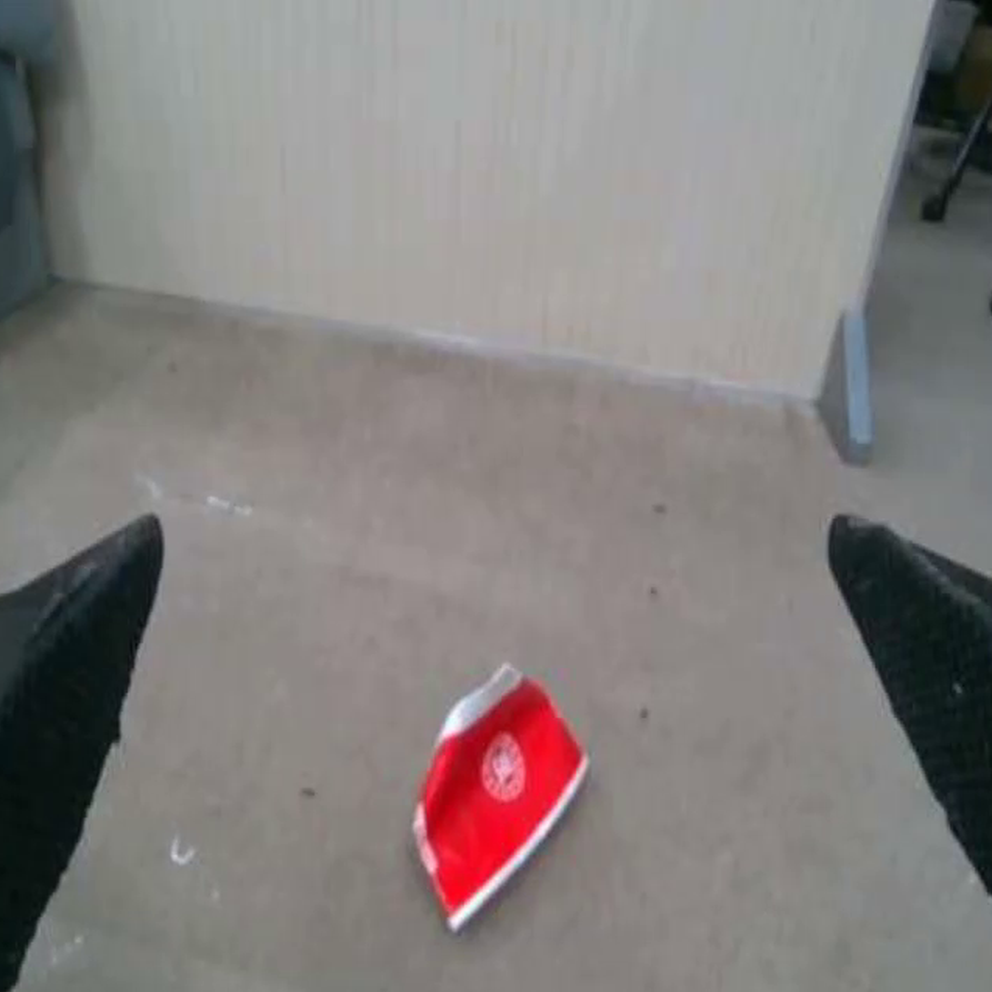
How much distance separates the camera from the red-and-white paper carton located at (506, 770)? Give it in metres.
0.569 metres
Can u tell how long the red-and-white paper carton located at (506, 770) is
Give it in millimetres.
144 millimetres
